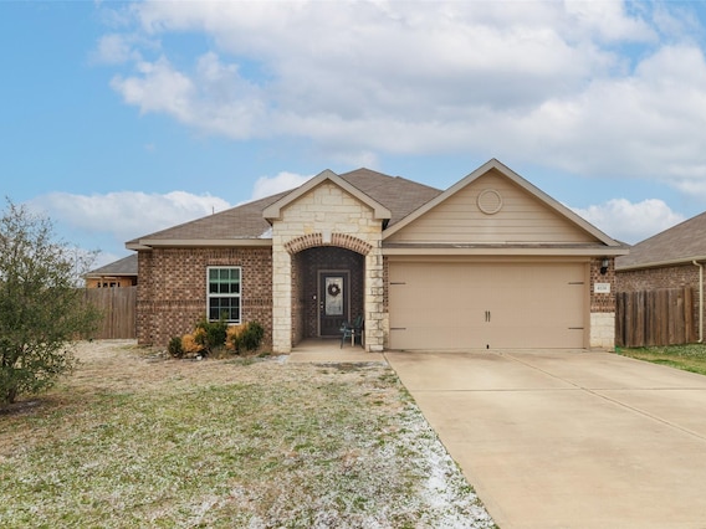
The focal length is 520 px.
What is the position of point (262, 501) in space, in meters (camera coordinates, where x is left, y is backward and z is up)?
(0.78, -4.51, -2.04)

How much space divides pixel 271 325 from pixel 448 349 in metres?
4.98

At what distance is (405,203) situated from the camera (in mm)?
18145

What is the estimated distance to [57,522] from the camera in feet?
13.8

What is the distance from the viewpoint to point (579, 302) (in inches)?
569

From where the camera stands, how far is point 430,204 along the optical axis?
13950 mm

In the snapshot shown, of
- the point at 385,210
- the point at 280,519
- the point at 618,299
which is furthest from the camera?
the point at 618,299

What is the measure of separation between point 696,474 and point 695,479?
15 centimetres

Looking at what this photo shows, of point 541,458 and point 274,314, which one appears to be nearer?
point 541,458

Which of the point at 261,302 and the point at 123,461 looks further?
the point at 261,302

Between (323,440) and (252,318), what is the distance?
29.9 ft

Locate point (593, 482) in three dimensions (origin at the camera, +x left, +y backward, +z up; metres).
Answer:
(-2.27, -4.95, -2.06)

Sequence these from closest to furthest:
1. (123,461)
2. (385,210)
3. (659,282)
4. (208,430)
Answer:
(123,461), (208,430), (385,210), (659,282)

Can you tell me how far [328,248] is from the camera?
699 inches

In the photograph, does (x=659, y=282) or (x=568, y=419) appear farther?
(x=659, y=282)

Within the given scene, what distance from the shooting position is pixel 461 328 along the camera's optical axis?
14156 millimetres

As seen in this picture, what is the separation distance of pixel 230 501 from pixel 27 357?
506 cm

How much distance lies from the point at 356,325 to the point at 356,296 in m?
2.58

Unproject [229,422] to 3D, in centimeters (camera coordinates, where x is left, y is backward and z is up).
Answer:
(164, -694, -210)

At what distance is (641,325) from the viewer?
16053 millimetres

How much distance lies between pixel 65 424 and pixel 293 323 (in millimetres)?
7589

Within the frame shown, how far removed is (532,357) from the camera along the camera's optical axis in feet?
42.9

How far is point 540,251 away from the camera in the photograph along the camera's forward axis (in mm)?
13809
